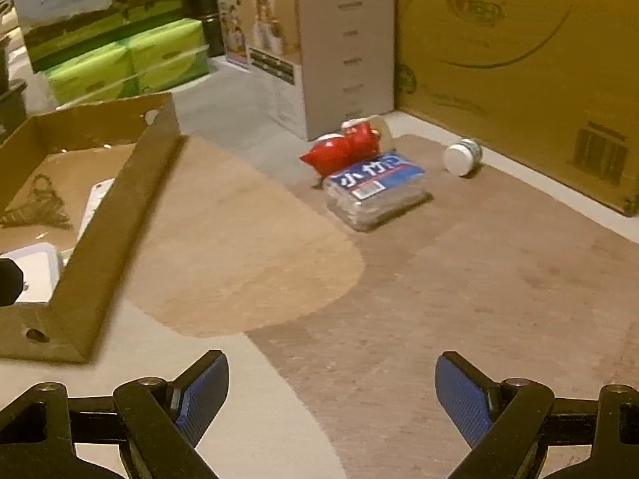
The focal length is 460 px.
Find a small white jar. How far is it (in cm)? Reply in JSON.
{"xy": [463, 157], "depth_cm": 43.1}
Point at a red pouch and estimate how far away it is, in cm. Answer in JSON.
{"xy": [343, 147], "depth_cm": 41.0}
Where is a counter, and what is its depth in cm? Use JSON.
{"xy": [488, 267], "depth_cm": 35.1}
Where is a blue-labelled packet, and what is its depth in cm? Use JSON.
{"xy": [374, 187], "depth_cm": 38.8}
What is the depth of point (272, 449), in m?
0.252
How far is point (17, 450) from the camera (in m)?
0.057
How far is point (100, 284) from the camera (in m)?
0.328
